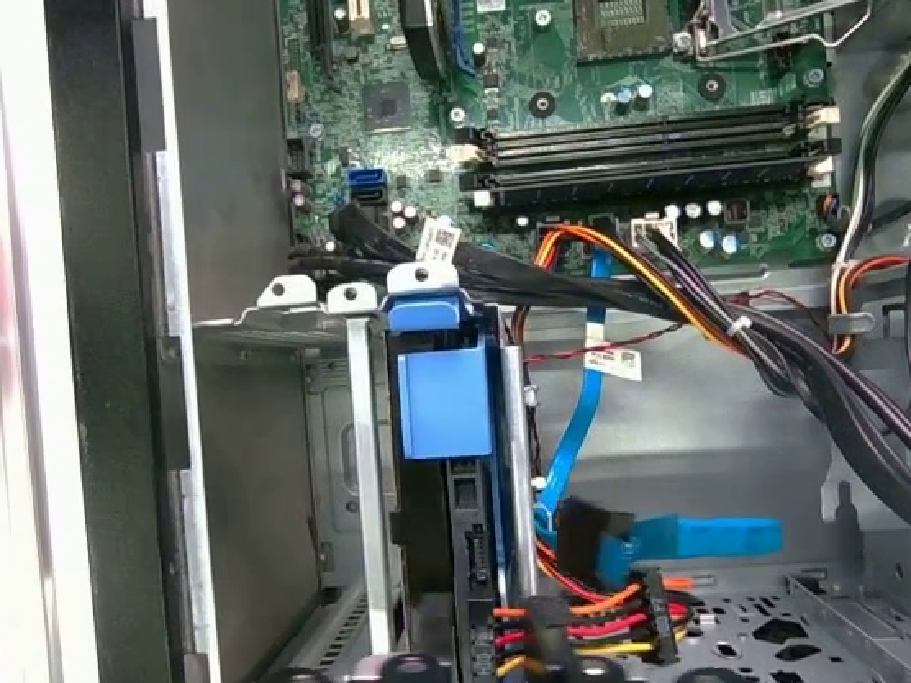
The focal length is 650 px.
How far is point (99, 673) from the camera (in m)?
0.15
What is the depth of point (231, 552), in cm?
20.8
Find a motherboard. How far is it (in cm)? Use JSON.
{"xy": [502, 105], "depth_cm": 29.6}
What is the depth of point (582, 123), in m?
0.29
